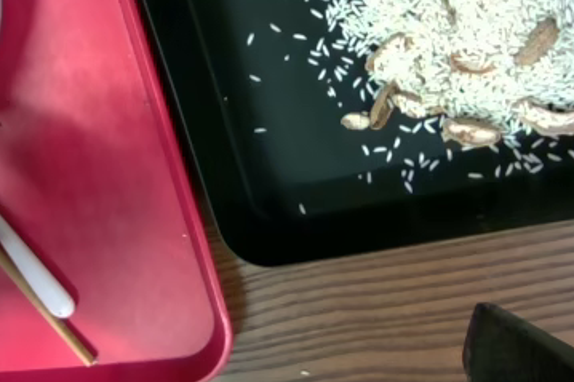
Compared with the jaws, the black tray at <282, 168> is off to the right.
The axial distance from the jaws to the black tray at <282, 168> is 192mm.
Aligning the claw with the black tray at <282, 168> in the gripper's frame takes 37mm to the right and 70mm down.
